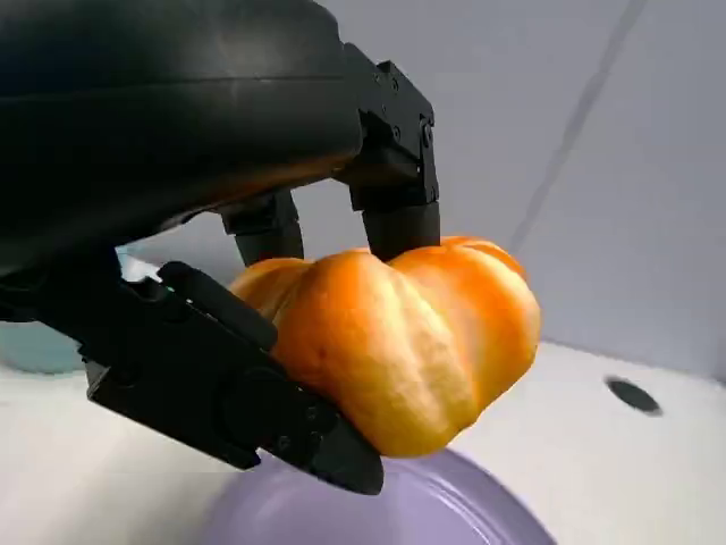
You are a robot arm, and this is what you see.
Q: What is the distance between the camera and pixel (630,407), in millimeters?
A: 419mm
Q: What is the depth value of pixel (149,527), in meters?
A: 0.216m
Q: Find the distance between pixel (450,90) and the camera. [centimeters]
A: 35.7cm
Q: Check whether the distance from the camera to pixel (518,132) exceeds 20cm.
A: Yes
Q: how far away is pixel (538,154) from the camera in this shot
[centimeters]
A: 38.5cm
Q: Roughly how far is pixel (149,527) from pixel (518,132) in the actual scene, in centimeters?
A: 37.4cm
